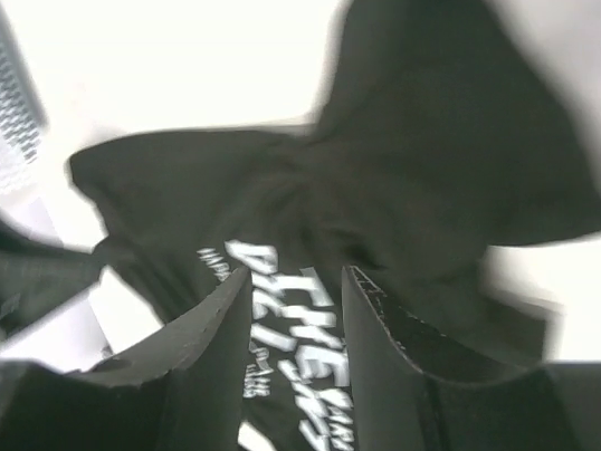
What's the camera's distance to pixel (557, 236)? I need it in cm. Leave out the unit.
19.5
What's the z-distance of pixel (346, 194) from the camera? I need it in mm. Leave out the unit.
247
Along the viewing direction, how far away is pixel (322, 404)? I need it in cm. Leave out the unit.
38.3
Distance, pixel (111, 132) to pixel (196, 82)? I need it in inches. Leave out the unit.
6.7
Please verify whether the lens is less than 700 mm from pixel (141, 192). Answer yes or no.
yes
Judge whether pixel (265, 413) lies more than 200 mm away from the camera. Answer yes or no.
yes
